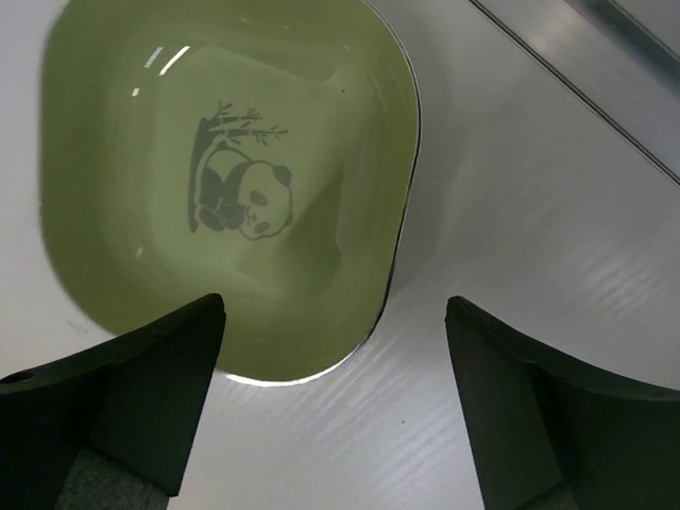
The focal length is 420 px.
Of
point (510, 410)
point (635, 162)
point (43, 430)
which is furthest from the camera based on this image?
point (635, 162)

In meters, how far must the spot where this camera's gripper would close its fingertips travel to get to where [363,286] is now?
0.025

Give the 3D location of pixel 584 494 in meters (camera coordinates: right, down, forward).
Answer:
(0.038, 0.039, 0.067)

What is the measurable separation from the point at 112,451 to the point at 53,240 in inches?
4.83

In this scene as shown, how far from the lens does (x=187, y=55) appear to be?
16.8 centimetres

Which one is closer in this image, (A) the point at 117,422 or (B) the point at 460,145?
(A) the point at 117,422

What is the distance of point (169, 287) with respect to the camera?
0.192 m

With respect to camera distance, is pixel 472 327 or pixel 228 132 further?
pixel 228 132

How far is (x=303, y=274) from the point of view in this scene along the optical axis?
0.181 meters

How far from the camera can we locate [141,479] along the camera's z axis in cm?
9.3

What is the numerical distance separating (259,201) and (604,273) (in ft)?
0.462

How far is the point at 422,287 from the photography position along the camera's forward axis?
0.174m

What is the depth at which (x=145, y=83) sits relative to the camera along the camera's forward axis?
6.78 inches

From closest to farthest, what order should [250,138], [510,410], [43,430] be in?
[43,430], [510,410], [250,138]

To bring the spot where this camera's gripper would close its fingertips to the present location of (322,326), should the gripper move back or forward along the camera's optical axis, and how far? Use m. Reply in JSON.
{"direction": "forward", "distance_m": 0.028}

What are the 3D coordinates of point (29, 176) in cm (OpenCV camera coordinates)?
(-15.8, -3.7, 20.3)

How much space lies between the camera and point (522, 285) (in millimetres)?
165

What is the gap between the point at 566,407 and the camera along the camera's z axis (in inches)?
2.64

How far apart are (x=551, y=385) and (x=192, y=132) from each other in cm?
16.6

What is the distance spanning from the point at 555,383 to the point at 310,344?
111 mm

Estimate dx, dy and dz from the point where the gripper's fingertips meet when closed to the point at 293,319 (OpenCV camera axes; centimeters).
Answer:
(-1.8, 1.0, 3.3)

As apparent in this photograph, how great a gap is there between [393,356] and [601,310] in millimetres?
85

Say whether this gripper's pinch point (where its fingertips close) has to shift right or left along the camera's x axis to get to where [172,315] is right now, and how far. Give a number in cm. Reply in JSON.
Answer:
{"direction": "left", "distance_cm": 4.5}

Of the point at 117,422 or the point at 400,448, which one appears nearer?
the point at 117,422

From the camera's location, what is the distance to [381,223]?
166 mm

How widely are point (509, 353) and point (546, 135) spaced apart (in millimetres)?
97

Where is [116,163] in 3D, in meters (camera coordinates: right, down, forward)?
(-0.101, -0.039, 0.180)
